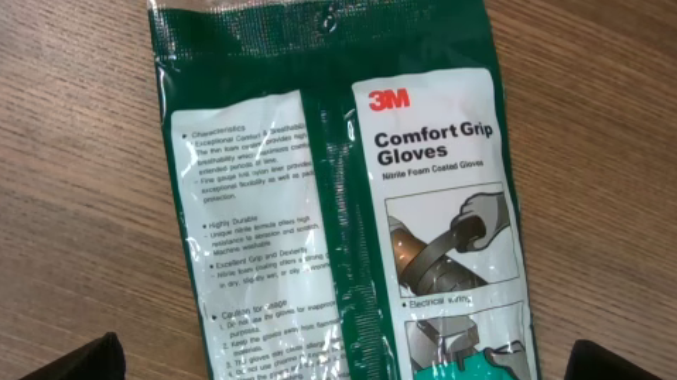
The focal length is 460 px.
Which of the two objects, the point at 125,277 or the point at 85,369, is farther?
the point at 125,277

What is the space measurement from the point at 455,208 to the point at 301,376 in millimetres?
88

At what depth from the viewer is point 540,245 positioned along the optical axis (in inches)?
7.64

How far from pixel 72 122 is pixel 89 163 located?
0.018 m

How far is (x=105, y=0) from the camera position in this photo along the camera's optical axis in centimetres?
18.9

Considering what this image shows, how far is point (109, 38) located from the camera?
0.619 feet

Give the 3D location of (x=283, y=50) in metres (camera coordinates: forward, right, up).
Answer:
(0.183, -0.022, 0.056)

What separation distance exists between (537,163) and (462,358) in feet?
0.289

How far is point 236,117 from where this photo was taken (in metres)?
0.181

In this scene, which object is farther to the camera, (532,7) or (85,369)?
(532,7)

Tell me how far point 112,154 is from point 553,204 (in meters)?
0.185

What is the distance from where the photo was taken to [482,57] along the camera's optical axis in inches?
7.59

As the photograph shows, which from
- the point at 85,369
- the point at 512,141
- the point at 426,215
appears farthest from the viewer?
the point at 512,141

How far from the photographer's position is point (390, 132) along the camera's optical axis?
0.177m

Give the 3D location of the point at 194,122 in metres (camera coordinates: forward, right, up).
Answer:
(0.180, -0.056, 0.026)

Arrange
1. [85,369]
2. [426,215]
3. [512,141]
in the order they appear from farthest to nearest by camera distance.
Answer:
[512,141] → [426,215] → [85,369]

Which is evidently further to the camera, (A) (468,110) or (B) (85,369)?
(A) (468,110)

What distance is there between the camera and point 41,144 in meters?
0.185

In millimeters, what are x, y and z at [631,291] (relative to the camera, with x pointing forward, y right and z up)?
(195, 127, -44)

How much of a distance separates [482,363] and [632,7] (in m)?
0.170

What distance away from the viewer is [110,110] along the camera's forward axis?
0.187 m

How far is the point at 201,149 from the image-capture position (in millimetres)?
180

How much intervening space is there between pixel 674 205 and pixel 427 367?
132mm
